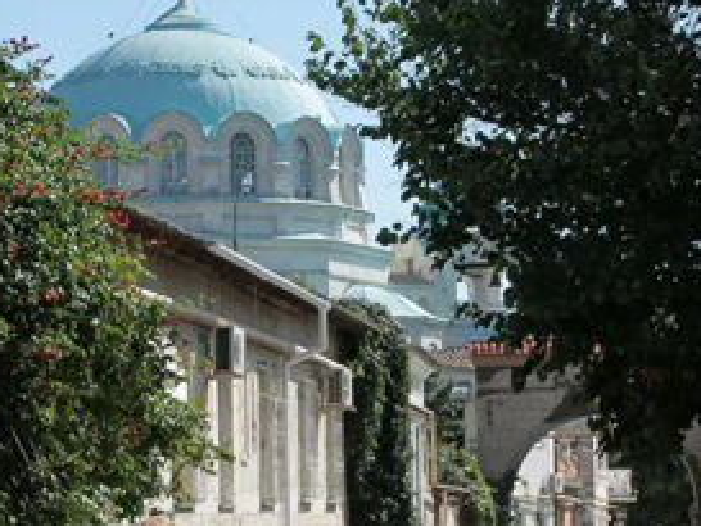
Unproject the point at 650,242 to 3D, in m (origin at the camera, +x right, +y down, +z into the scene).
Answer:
(1.79, -0.12, 13.54)

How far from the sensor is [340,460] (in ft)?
112

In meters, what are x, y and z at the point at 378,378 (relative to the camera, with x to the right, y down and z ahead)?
(0.45, 1.86, 36.20)

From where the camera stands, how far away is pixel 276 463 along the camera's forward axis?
28762mm

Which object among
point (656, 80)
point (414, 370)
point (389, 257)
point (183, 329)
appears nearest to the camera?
point (656, 80)

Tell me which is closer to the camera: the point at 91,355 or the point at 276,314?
the point at 91,355

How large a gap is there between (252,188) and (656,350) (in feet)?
188

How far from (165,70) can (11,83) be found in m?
57.0

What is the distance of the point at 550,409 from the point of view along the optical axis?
59.6 meters

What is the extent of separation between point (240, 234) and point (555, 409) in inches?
681

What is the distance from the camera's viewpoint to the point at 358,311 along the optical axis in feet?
122

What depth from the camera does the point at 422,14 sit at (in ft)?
48.3

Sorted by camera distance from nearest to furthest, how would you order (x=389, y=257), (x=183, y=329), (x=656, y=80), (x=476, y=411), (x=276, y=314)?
1. (x=656, y=80)
2. (x=183, y=329)
3. (x=276, y=314)
4. (x=476, y=411)
5. (x=389, y=257)

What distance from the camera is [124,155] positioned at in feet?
48.4

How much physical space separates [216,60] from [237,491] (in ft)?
152

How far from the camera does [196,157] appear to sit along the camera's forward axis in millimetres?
69062

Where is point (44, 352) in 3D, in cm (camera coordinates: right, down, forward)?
(-175, 51, 1284)

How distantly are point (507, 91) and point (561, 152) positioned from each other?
31.2 inches

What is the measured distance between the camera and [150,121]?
68.6 meters

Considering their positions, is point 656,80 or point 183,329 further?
point 183,329

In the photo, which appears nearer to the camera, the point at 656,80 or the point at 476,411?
the point at 656,80

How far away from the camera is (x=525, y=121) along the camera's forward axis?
14450 mm

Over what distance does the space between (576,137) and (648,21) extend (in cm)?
90
